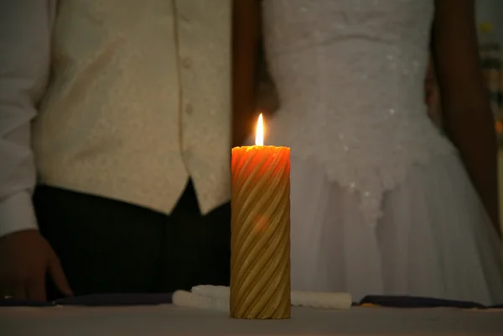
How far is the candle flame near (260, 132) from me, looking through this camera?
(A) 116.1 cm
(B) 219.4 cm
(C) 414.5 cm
A
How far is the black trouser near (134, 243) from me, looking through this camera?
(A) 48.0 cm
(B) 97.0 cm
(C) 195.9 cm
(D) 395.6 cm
C
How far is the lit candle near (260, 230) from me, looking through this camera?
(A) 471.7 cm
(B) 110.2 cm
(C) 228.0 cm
B
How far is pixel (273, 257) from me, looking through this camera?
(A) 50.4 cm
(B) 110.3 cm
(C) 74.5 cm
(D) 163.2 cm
B
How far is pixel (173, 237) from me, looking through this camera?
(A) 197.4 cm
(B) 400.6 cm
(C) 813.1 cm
A
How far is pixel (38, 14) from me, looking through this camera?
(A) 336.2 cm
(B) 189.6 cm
B
